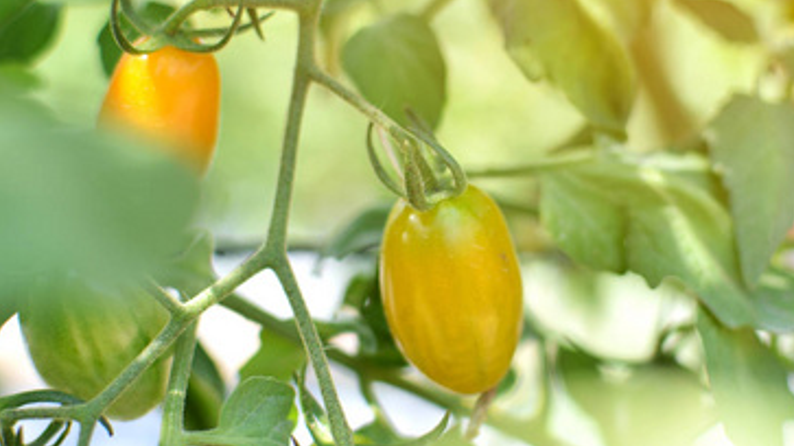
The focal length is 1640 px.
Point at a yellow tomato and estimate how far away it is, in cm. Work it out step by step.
Position in the image: (453, 289)
Endpoints: (440, 202), (471, 392)
Span in pixels = √((471 - 440)² + (392 - 202)²) = 193 px
True span ≈ 3.4 cm
Distance = focal length · true span / span in pixels = 1640 · 3.4 / 193 = 28.9 cm
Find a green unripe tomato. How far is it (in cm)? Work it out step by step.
Position in the image: (95, 342)
Endpoints: (27, 302), (165, 383)
Span in pixels = √((165 - 27)² + (383 - 302)²) = 160 px
True span ≈ 2.9 cm
Distance = focal length · true span / span in pixels = 1640 · 2.9 / 160 = 29.7 cm
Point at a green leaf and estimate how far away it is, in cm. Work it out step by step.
Position in the image: (648, 230)
Endpoints: (543, 178), (751, 302)
Span in pixels = √((751 - 543)² + (302 - 178)²) = 242 px
True span ≈ 5.1 cm
Distance = focal length · true span / span in pixels = 1640 · 5.1 / 242 = 34.6 cm
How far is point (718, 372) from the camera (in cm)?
31.9
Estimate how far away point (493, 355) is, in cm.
29.7
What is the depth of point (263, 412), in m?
0.281
